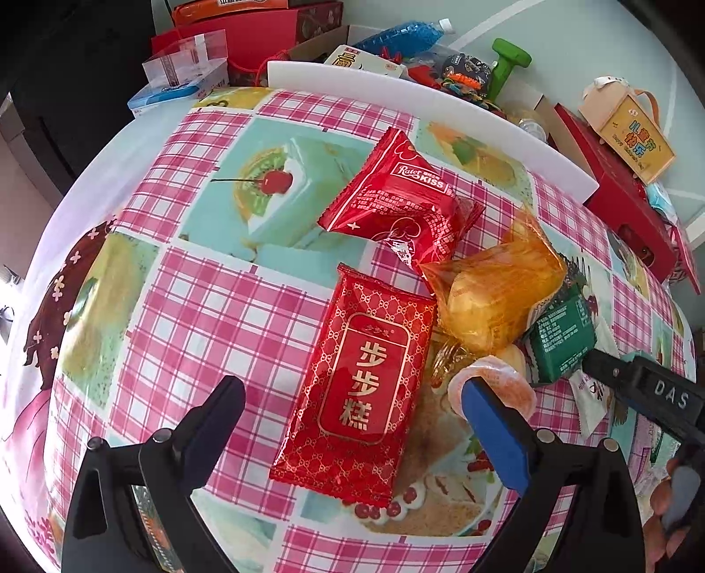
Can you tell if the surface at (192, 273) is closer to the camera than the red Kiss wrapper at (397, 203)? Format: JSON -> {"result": false}
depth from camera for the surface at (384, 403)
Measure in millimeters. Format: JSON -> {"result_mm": 122}
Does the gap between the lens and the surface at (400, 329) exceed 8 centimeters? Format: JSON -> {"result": true}
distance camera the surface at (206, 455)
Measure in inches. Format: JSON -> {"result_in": 3}
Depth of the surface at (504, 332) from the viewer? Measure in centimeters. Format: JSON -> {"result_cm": 11}
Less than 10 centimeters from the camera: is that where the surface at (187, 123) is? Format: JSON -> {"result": false}
